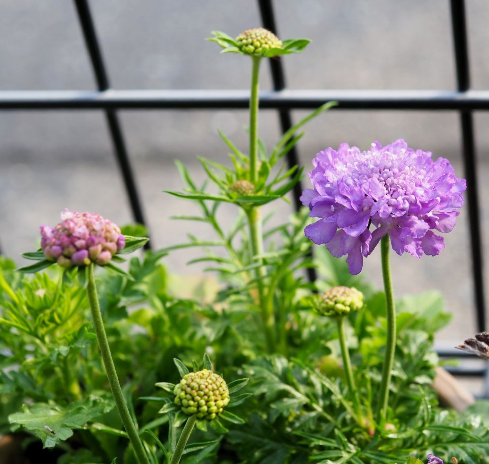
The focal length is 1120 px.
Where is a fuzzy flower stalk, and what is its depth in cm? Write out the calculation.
Position in the image: (257, 51)
Opposite edges: (255, 27), (269, 350)
Apparent size = √((269 - 255)² + (350 - 27)²) = 323 px
Real size ≈ 10.5 cm
Depth = focal length × real size / apparent size = 1120 × 10.5 / 323 = 36.4 cm
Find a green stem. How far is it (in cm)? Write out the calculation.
Position in the image: (389, 333)
Opposite edges: (381, 425), (388, 235)
Apparent size = √((388 - 381)² + (425 - 235)²) = 190 px
Real size ≈ 5.8 cm
Depth = focal length × real size / apparent size = 1120 × 5.8 / 190 = 34.2 cm
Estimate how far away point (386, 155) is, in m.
0.324
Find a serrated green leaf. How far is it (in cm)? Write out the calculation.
Position in the image: (59, 418)
Opposite edges: (11, 423), (113, 407)
Apparent size = √((113 - 11)² + (423 - 407)²) = 103 px
Real size ≈ 3.2 cm
Depth = focal length × real size / apparent size = 1120 × 3.2 / 103 = 34.8 cm
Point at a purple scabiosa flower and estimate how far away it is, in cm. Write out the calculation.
Position in the image: (381, 201)
Opposite edges: (303, 204), (463, 198)
Apparent size = √((463 - 303)² + (204 - 198)²) = 160 px
Real size ≈ 4.5 cm
Depth = focal length × real size / apparent size = 1120 × 4.5 / 160 = 31.5 cm
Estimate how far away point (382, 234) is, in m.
0.313
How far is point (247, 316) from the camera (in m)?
0.454
